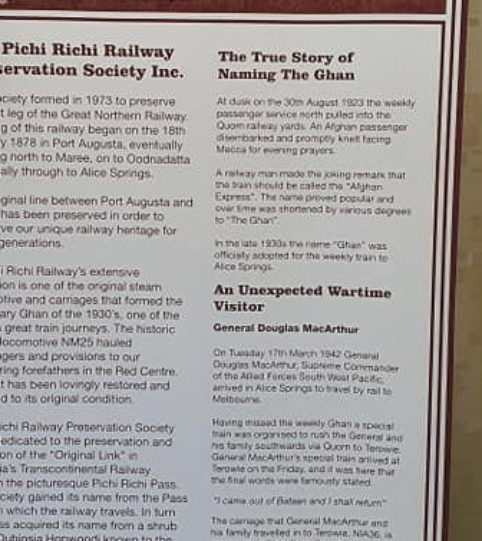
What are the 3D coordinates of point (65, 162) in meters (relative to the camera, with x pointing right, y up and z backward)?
(-0.26, 0.16, -1.39)

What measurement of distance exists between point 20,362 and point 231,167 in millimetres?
435

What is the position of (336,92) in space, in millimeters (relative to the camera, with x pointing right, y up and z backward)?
(141, 264, -1393)

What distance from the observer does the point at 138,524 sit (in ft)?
4.82

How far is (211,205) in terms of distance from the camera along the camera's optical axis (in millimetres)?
1413

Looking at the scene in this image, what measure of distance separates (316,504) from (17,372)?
50cm

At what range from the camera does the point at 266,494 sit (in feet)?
4.84

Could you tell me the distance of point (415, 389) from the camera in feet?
4.79

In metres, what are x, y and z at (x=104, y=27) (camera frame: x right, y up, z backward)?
(-0.20, 0.36, -1.37)

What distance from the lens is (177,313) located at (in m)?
1.43

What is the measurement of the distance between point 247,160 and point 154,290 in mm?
242

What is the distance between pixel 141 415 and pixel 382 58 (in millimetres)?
647

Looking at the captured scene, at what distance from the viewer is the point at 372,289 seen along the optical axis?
1438 mm

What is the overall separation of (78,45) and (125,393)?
0.53m

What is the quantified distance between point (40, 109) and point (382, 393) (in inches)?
26.4

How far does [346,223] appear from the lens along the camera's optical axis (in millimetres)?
1423

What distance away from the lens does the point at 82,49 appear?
1368mm

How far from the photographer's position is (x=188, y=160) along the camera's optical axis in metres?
1.40
